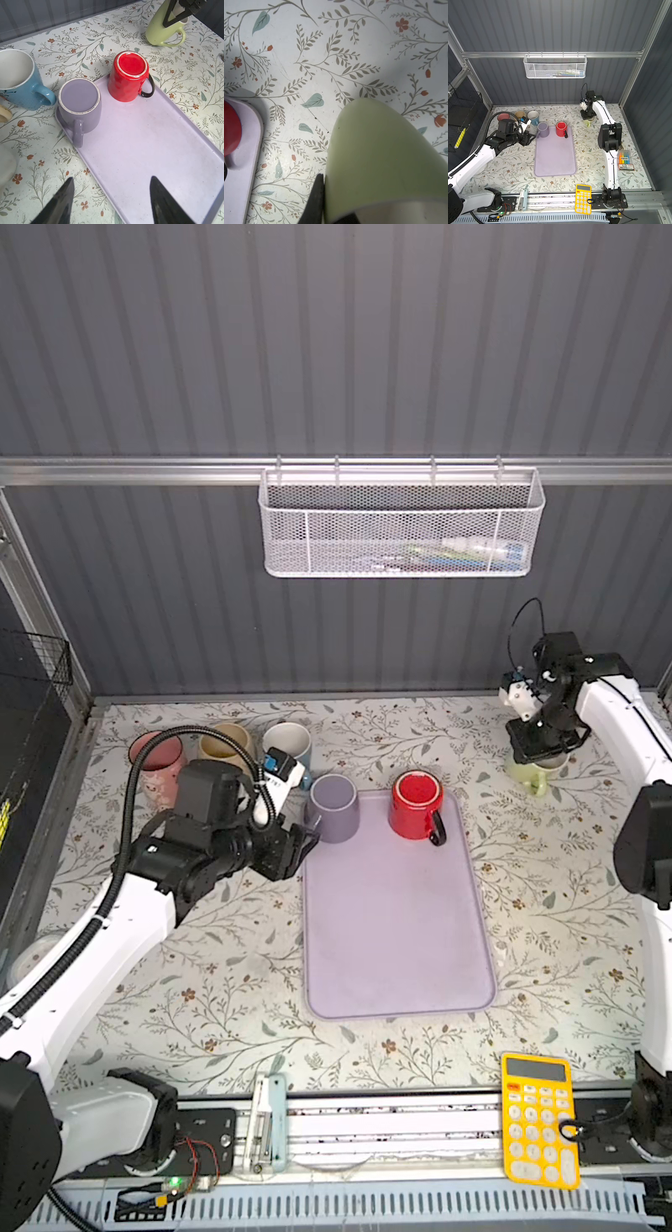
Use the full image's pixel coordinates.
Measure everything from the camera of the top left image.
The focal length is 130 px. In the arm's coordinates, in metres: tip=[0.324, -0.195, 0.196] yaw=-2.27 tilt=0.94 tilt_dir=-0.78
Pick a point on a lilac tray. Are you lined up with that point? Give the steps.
Lilac tray: at (155, 145)
Spot straight below the gripper: (101, 182)
Offset right in the image ≈ 0.128 m
Offset up in the image ≈ 0.073 m
Image right, in the arm's axes = (cos(yaw), sin(yaw)) = (cos(-2.27), sin(-2.27)) = (-0.644, -0.765)
Image up, in the arm's axes = (-sin(yaw), cos(yaw)) = (0.765, -0.644)
Move = offset right × image right + offset up × image up = 0.128 × (-0.644, -0.765) + 0.073 × (0.765, -0.644) = (-0.027, -0.145) m
New position = tip + move = (0.324, -0.195) + (-0.027, -0.145) = (0.297, -0.340) m
Length of the move = √((-0.027)² + (-0.145)²) = 0.147 m
Lined up (within 0.02 m)? 0.147 ≥ 0.02, so no
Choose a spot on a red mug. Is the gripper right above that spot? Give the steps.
Red mug: at (128, 77)
Spot straight below the gripper: (101, 182)
Offset right in the image ≈ 0.048 m
Offset up in the image ≈ 0.181 m
Image right, in the arm's axes = (cos(yaw), sin(yaw)) = (cos(-2.27), sin(-2.27)) = (-0.644, -0.765)
Image up, in the arm's axes = (-sin(yaw), cos(yaw)) = (0.765, -0.644)
Move = offset right × image right + offset up × image up = 0.048 × (-0.644, -0.765) + 0.181 × (0.765, -0.644) = (0.108, -0.153) m
New position = tip + move = (0.324, -0.195) + (0.108, -0.153) = (0.432, -0.348) m
Length of the move = √(0.108² + (-0.153)²) = 0.187 m
Lined up (within 0.02 m)? 0.187 ≥ 0.02, so no
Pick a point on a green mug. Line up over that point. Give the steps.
Green mug: at (159, 32)
Spot straight below the gripper: (101, 182)
Offset right in the image ≈ 0.160 m
Offset up in the image ≈ 0.370 m
Image right, in the arm's axes = (cos(yaw), sin(yaw)) = (cos(-2.27), sin(-2.27)) = (-0.644, -0.765)
Image up, in the arm's axes = (-sin(yaw), cos(yaw)) = (0.765, -0.644)
Move = offset right × image right + offset up × image up = 0.160 × (-0.644, -0.765) + 0.370 × (0.765, -0.644) = (0.180, -0.361) m
New position = tip + move = (0.324, -0.195) + (0.180, -0.361) = (0.504, -0.556) m
Length of the move = √(0.180² + (-0.361)²) = 0.403 m
Already lined up (within 0.02 m)? 0.403 ≥ 0.02, so no
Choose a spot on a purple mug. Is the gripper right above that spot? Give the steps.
Purple mug: at (80, 103)
Spot straight below the gripper: (101, 182)
Offset right in the image ≈ -0.044 m
Offset up in the image ≈ 0.118 m
Image right, in the arm's axes = (cos(yaw), sin(yaw)) = (cos(-2.27), sin(-2.27)) = (-0.644, -0.765)
Image up, in the arm's axes = (-sin(yaw), cos(yaw)) = (0.765, -0.644)
Move = offset right × image right + offset up × image up = -0.044 × (-0.644, -0.765) + 0.118 × (0.765, -0.644) = (0.119, -0.042) m
New position = tip + move = (0.324, -0.195) + (0.119, -0.042) = (0.443, -0.237) m
Length of the move = √(0.119² + (-0.042)²) = 0.126 m
Lined up (within 0.02 m)? 0.126 ≥ 0.02, so no
